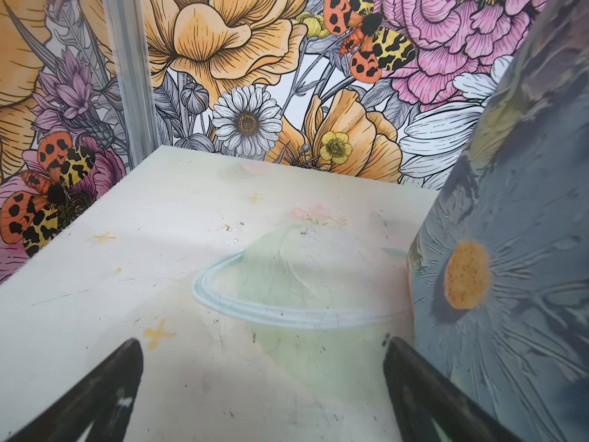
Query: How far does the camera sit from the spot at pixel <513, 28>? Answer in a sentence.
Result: That's 36 centimeters.
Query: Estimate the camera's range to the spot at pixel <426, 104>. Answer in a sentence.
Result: That's 42 centimeters.
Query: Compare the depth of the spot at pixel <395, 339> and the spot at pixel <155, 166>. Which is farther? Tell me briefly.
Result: The spot at pixel <155, 166>, by depth.
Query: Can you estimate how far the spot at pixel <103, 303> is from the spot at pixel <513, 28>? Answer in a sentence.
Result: That's roughly 57 centimeters.
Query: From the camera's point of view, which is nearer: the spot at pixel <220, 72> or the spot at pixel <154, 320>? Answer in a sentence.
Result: The spot at pixel <154, 320> is the nearer one.
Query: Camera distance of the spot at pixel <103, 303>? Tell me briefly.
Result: Around 19 centimeters.
